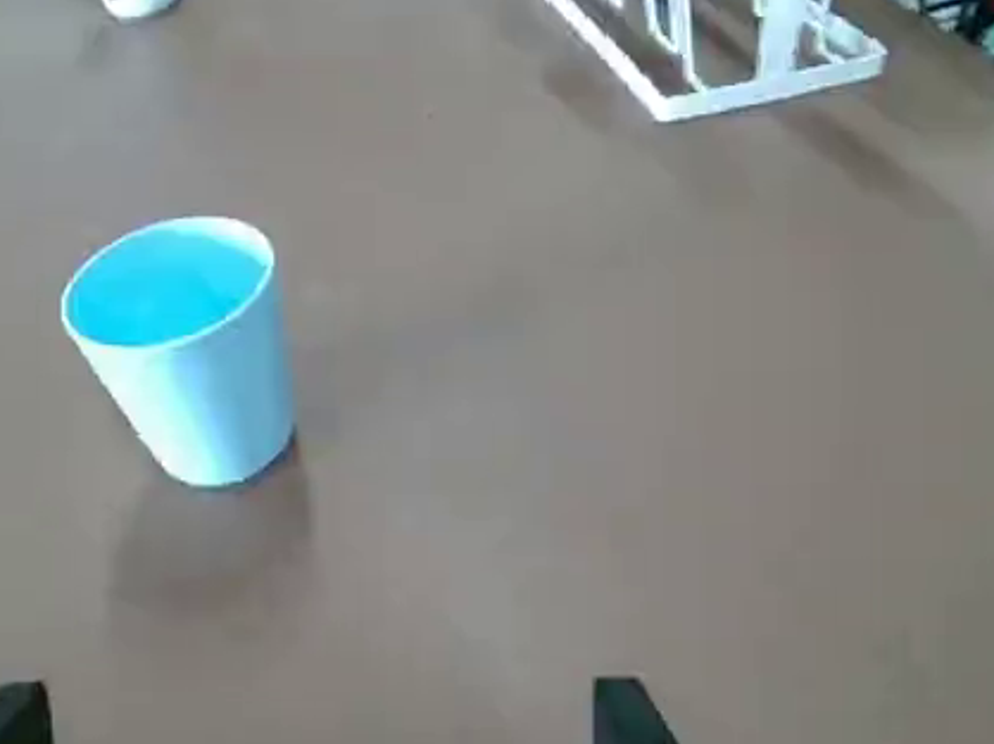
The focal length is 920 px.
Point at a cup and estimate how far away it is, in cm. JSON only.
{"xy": [174, 310], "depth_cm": 36.4}
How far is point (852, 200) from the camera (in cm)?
43.2
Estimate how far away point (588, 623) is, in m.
0.29
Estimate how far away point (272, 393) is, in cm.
34.4
